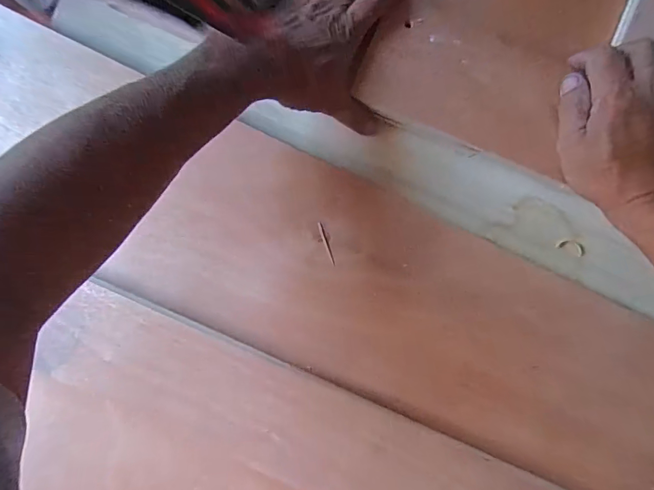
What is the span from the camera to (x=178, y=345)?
1.255 ft

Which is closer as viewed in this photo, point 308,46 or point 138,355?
point 308,46

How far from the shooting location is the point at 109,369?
38.6cm

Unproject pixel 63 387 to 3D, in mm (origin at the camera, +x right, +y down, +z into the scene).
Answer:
(-260, 140, 387)

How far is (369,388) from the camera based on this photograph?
0.385 m

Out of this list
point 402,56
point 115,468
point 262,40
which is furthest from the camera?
point 115,468

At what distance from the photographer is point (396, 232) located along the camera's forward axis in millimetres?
389

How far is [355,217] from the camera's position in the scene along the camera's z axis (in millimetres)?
390

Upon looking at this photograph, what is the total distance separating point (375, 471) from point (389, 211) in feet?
0.825

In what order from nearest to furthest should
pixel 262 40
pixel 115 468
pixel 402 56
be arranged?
pixel 262 40 → pixel 402 56 → pixel 115 468

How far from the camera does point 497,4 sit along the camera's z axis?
37.0 centimetres

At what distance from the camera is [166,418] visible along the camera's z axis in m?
0.389

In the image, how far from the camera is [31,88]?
0.395m

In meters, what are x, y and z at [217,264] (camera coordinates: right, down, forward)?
(-0.111, 0.020, 0.399)

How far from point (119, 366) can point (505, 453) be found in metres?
0.391

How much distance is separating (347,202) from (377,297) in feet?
0.324

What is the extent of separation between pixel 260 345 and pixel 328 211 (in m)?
0.150

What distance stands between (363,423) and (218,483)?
0.158m

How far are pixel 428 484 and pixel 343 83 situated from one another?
38.1cm

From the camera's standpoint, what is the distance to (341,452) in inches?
14.85

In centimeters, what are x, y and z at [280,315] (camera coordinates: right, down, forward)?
(-4.7, 7.1, 39.2)

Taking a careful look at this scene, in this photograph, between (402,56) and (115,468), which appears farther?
(115,468)

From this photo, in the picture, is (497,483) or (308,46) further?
(497,483)
